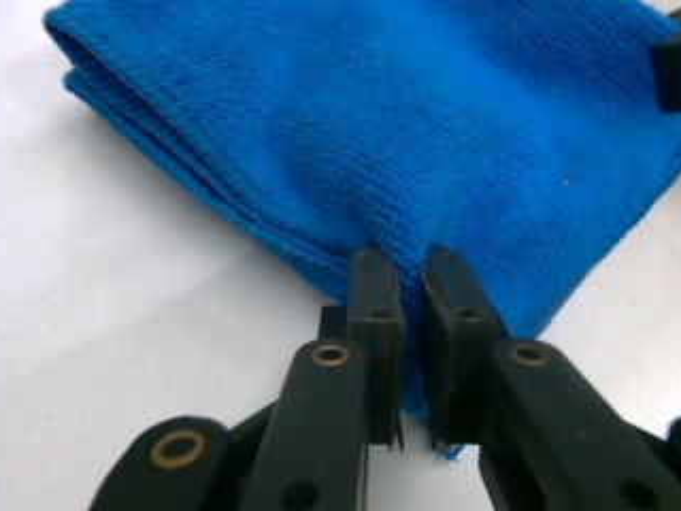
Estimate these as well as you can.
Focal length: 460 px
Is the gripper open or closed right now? It is mostly closed, with its fingers pinched around some fabric.
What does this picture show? A black two-fingered gripper is pinching the corner of a folded blue cloth on a white surface.
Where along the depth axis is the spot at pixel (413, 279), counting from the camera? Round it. Approximately 9 centimeters.
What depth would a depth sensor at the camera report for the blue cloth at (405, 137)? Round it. Approximately 10 centimeters.
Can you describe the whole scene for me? A folded, textured blue cloth lies on a plain white surface. Two black gripper fingers with brass-coloured rings at their joints reach in from the bottom and hold a bunched-up part of the cloth between their tips. Another dark object is partly visible at the upper right edge.
